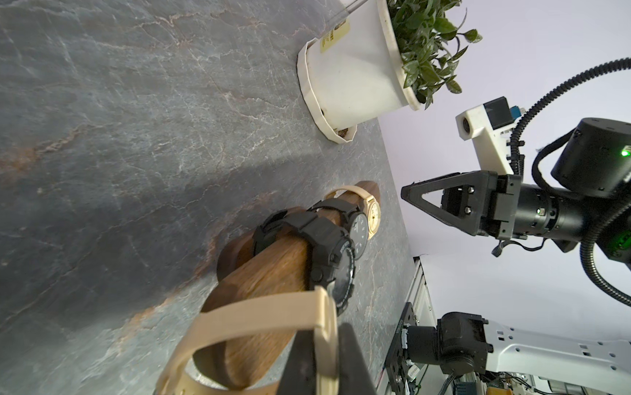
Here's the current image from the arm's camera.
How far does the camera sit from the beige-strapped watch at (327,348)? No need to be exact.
3 inches

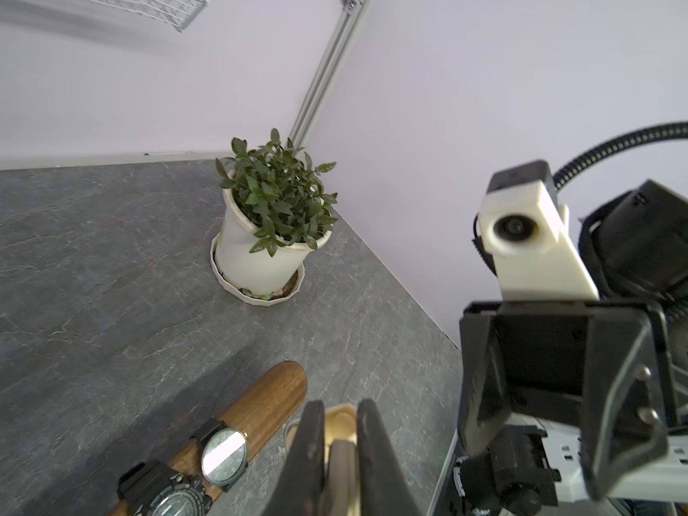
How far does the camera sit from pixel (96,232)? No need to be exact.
16 inches

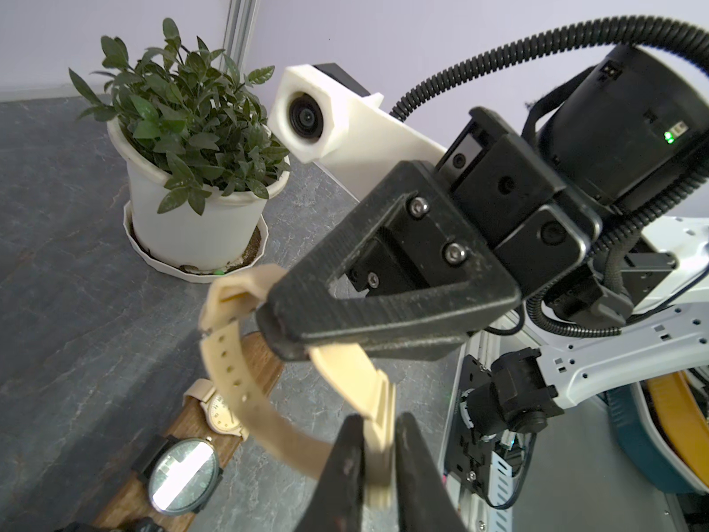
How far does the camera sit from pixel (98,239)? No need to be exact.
14 inches

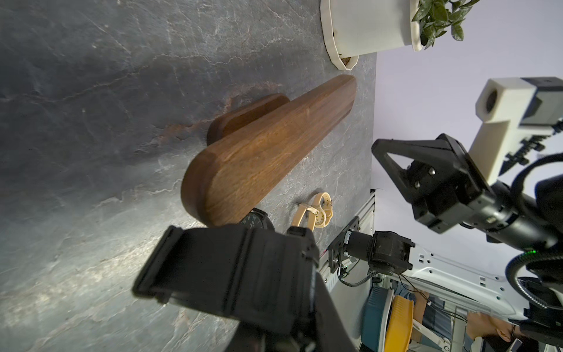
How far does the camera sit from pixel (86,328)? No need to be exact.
5 inches

